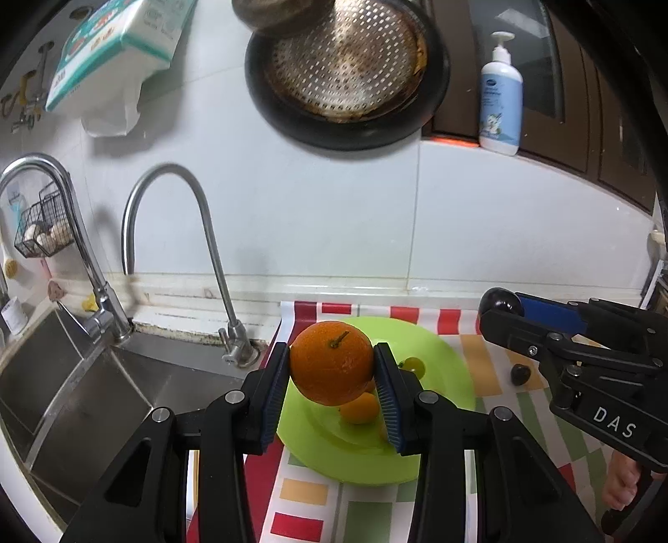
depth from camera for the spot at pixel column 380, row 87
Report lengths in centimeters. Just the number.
18.9
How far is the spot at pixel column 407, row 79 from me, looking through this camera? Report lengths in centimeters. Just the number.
18.0
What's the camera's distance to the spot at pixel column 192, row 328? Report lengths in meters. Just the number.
0.362
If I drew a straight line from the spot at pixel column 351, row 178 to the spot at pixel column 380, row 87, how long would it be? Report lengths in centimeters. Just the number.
11.7
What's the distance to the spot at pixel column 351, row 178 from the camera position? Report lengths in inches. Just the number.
11.2
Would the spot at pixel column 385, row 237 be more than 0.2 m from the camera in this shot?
yes
